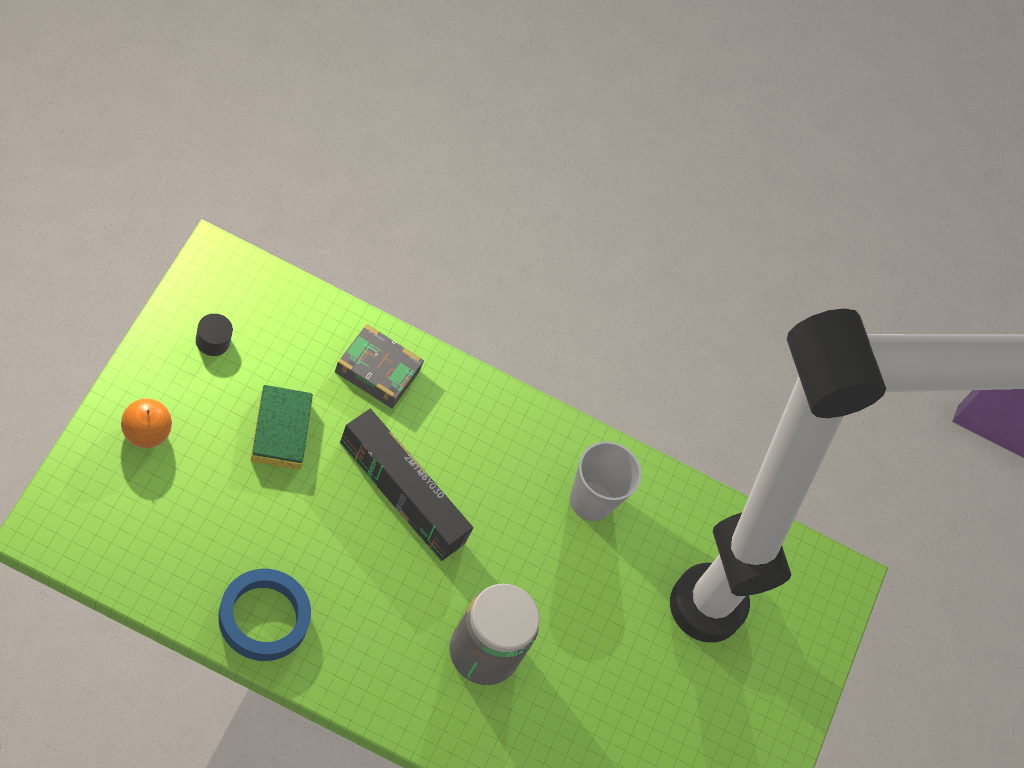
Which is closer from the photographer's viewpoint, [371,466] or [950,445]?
[371,466]

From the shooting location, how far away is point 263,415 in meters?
2.43

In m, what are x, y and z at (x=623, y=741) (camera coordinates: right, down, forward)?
(0.132, 0.422, 2.371)

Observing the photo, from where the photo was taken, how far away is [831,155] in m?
3.81

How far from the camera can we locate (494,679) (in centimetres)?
234.3

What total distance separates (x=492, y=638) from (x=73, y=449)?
0.56 m

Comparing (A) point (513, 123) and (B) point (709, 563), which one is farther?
(A) point (513, 123)

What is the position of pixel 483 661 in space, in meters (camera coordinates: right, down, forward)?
(-0.033, 0.317, 2.297)

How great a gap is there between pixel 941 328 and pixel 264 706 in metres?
1.44

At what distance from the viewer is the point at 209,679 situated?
3.06 meters

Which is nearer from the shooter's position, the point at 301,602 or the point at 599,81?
the point at 301,602

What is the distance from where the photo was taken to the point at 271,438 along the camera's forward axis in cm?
242.1

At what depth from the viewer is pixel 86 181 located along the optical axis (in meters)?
3.42

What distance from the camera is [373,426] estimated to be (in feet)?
7.97

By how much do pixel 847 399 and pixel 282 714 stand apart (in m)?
1.47

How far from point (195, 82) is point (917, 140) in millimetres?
1380

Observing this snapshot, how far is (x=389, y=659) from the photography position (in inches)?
92.62

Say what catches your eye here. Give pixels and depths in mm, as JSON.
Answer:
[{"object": "box", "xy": [406, 484], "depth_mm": 2403}, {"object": "cup", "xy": [604, 480], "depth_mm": 2507}]
